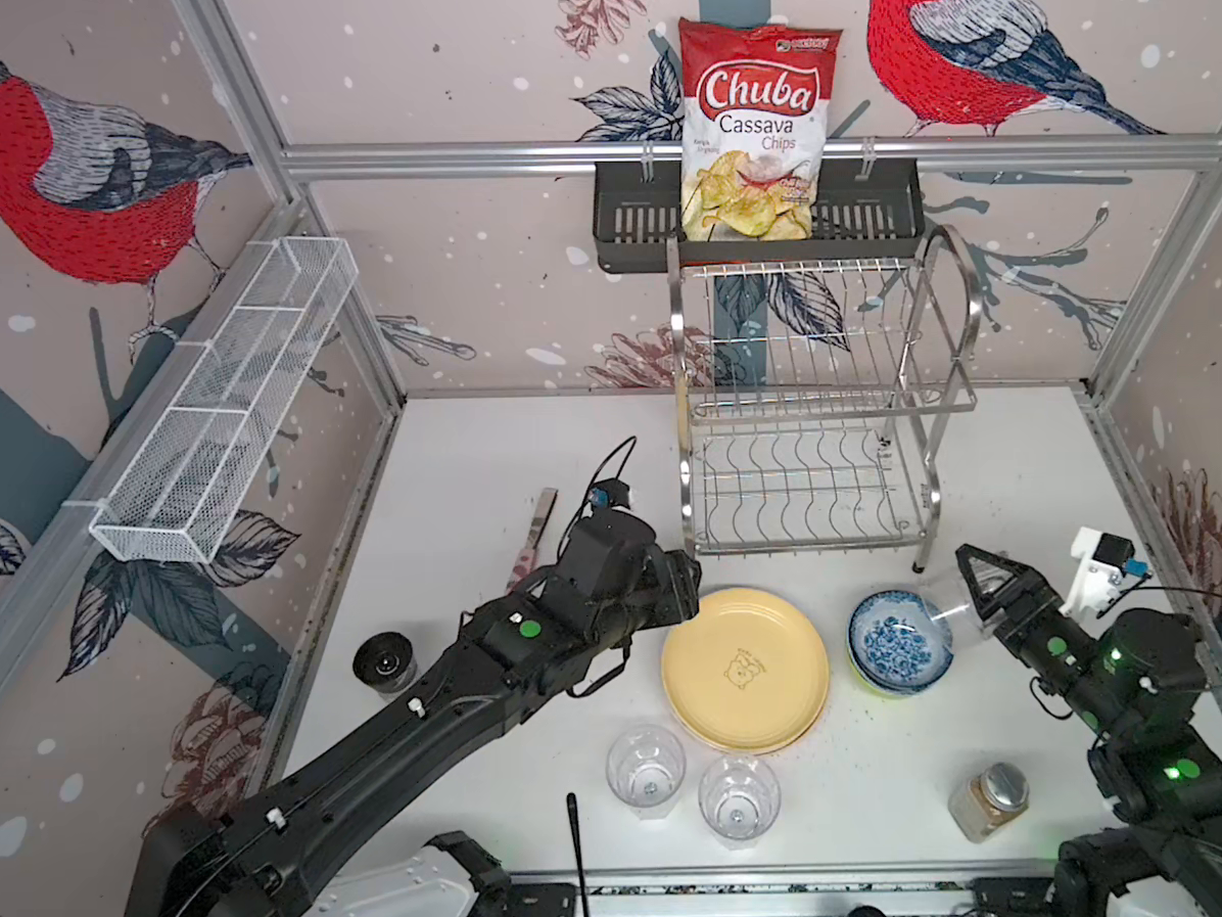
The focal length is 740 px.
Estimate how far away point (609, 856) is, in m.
0.80
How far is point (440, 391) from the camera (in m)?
1.27
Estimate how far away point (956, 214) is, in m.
1.04
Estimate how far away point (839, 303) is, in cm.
115.4
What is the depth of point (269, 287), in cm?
89.2
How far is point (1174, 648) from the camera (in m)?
0.57
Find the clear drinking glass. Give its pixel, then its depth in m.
(647, 768), 0.845 m
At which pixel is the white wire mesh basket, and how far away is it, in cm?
(223, 396), 80.3 cm
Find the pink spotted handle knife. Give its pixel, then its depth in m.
(544, 507), 1.077 m
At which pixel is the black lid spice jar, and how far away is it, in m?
(375, 655), 0.816 m
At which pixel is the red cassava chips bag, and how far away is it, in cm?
(756, 96), 84.2 cm
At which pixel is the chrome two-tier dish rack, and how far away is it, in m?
(817, 424), 1.119 m
